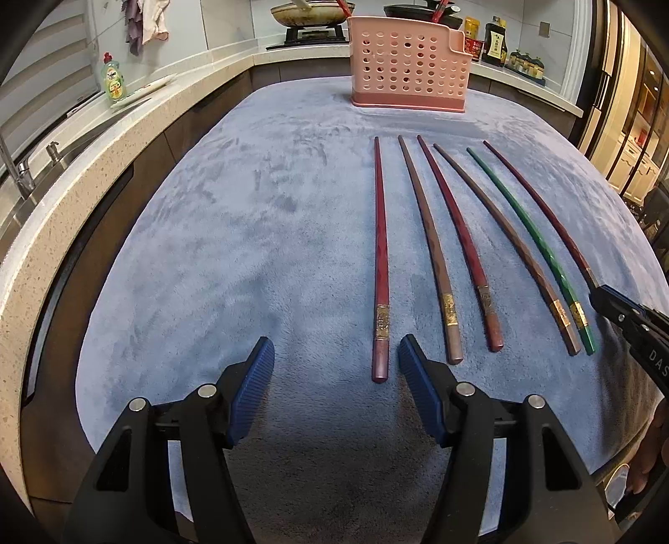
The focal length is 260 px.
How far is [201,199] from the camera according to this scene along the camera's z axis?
20.5 centimetres

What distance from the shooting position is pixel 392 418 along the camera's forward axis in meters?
0.103

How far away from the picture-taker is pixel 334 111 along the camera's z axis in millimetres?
307

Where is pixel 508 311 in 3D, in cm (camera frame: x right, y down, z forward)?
(10.5, 2.4, 12.9)

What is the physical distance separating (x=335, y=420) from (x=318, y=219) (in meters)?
0.130

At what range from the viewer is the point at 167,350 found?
125mm

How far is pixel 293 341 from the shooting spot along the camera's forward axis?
0.129 m

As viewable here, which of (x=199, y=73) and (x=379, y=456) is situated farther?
(x=199, y=73)

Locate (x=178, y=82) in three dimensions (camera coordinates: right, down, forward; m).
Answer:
(-0.362, -0.438, 0.389)

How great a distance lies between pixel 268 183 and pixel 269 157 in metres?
0.051

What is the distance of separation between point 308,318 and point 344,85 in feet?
1.566

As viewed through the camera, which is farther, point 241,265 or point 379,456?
point 241,265

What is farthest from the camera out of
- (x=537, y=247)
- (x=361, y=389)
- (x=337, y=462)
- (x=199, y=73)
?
(x=199, y=73)

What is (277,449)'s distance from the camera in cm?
9.7

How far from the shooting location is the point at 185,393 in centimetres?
11.1

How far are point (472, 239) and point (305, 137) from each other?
0.677ft

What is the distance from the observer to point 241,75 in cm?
52.0

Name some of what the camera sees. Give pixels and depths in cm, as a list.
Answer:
- blue cloth (250,216): 18.5 cm
- pink basket (408,68): 26.7 cm
